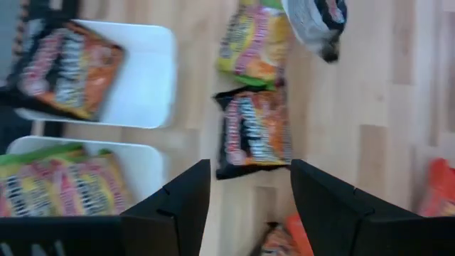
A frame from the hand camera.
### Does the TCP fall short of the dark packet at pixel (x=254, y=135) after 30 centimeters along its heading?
nope

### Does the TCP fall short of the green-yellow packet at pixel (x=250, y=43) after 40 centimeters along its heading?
nope

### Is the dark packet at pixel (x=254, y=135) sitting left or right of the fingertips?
It's right for the dark packet at pixel (x=254, y=135).

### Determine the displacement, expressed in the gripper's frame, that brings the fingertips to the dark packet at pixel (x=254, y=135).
In the end effector's own frame, reaching the dark packet at pixel (x=254, y=135) takes a move of 2.5 centimeters to the right, 6.7 centimeters down and 22.0 centimeters forward.

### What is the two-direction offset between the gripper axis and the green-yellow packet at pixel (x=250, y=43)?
Go 2.2 centimeters to the right and 6.1 centimeters up.

